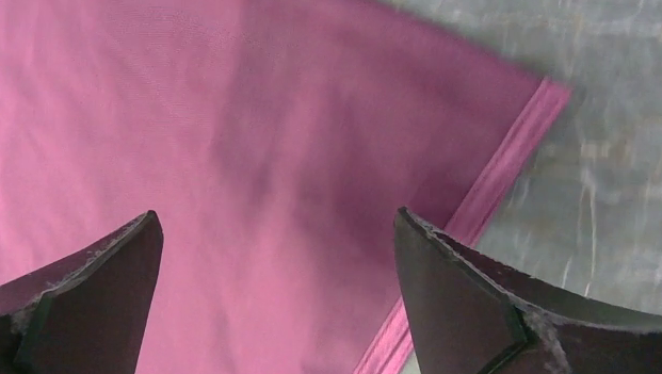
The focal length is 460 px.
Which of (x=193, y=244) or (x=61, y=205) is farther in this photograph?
(x=61, y=205)

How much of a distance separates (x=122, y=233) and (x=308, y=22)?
0.306 feet

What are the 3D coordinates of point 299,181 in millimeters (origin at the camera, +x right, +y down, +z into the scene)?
(-12, -2, 173)

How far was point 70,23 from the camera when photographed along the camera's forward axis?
193 mm

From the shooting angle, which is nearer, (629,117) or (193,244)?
(629,117)

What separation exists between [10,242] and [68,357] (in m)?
0.214

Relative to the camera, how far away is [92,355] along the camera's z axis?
0.091m

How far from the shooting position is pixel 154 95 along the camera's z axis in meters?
0.187

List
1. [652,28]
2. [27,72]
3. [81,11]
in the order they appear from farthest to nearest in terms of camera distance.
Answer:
[27,72]
[81,11]
[652,28]

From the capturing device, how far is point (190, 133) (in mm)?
185

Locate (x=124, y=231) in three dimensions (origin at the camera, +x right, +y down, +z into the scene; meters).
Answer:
(-0.056, 0.012, 0.119)

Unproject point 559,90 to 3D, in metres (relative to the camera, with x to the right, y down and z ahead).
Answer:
(0.065, -0.028, 0.138)

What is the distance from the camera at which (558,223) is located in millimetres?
147

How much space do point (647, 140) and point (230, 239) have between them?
144 millimetres

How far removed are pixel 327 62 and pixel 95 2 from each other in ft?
0.363

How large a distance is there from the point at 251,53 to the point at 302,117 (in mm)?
31

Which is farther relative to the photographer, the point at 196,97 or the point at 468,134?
the point at 196,97

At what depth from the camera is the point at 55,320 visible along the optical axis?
0.248 feet

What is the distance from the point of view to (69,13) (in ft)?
0.632

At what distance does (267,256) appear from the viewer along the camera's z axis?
18.6 cm

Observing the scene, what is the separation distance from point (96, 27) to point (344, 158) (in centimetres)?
12.5

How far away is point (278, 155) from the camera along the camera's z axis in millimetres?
173

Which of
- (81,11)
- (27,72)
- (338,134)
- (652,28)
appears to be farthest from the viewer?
(27,72)
